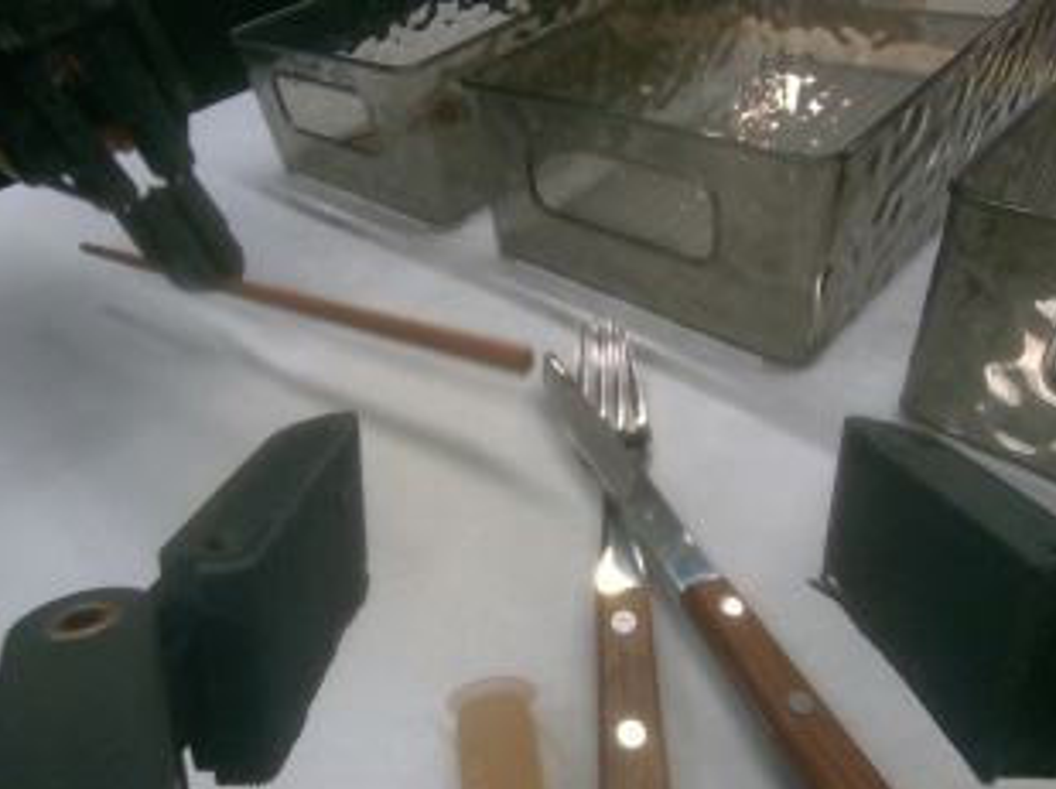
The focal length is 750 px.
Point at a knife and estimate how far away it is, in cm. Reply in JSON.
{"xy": [849, 787], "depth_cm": 14.6}
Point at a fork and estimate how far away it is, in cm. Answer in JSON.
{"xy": [633, 736], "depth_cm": 16.0}
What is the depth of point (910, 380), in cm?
22.0
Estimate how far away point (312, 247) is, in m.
0.363
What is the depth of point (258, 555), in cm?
6.6
